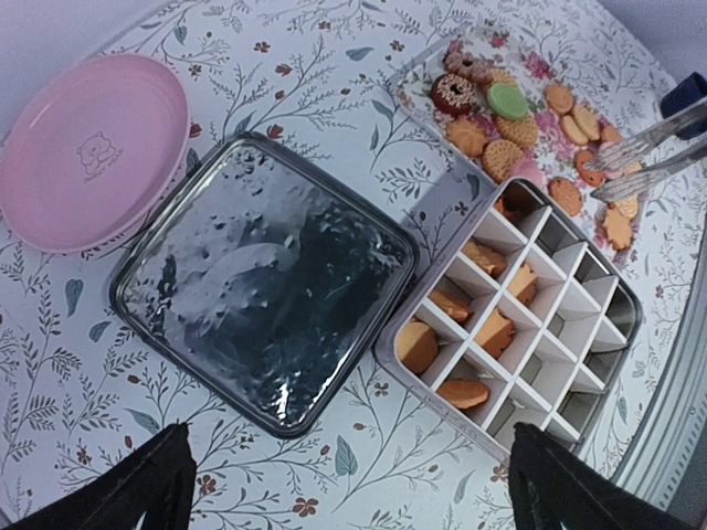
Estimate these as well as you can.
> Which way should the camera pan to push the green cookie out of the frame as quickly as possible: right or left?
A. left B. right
A. left
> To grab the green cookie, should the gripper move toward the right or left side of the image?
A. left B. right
B. right
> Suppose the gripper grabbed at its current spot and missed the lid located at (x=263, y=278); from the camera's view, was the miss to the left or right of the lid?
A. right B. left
A. right
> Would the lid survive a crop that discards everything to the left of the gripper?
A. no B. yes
A. no
